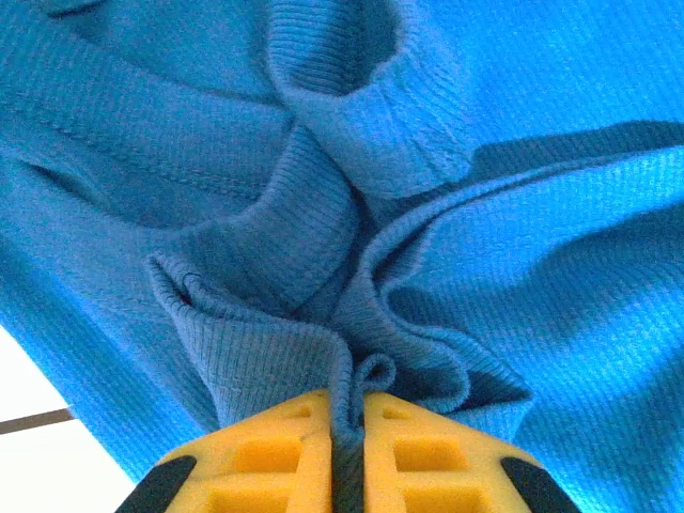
Operator: With depth held fixed, what translation aligns the gripper with the blue cloth at pixel (x=267, y=202), in meters?
Robot: left: 0.017 m and up: 0.043 m
Operator: What's the camera depth reading for the blue cloth at pixel (x=267, y=202), in meters?
Robot: ~0.090 m
